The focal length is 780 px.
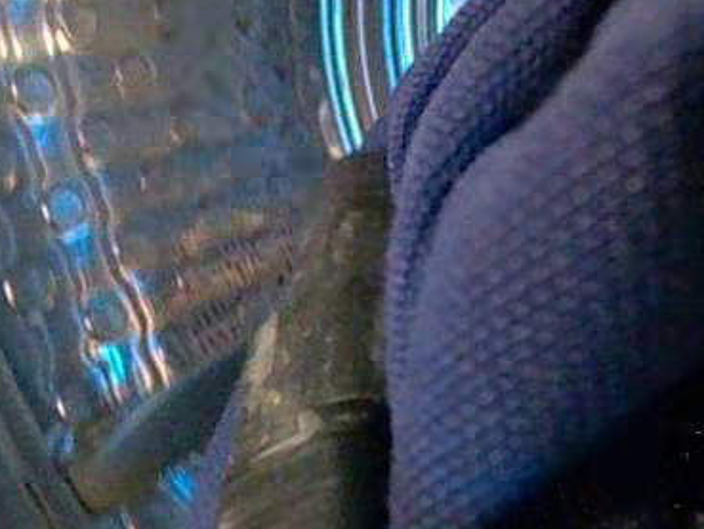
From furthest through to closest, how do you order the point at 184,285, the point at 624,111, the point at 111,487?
the point at 184,285 > the point at 111,487 > the point at 624,111

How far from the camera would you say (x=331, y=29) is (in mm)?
505

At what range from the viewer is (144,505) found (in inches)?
13.07

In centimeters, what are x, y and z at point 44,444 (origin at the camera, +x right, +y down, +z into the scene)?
(-11.9, 6.9, 30.5)

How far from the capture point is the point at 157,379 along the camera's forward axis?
0.37 meters

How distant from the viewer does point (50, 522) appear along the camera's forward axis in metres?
0.29

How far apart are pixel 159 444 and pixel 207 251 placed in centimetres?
11.4

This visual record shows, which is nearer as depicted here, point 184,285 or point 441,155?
point 441,155

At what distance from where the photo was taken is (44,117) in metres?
0.35

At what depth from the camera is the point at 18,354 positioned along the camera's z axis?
311mm

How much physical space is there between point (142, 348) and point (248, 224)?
0.363ft

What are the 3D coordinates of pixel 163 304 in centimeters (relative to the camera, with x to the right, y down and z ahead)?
(-9.5, 2.0, 39.3)

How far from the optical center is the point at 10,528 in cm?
28.2

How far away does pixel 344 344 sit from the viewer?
6.2 centimetres

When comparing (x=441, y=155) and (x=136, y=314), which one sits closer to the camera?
(x=441, y=155)

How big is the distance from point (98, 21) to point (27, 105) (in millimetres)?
60

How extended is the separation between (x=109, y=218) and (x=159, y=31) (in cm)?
10.7

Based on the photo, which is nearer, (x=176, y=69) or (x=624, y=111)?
(x=624, y=111)

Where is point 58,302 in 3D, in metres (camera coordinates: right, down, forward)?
(-0.130, 0.016, 0.344)

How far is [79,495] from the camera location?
1.012 ft

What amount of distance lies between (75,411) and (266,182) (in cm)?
19.3

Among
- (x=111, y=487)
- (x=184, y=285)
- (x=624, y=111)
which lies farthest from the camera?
(x=184, y=285)

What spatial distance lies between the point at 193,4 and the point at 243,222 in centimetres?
12.8
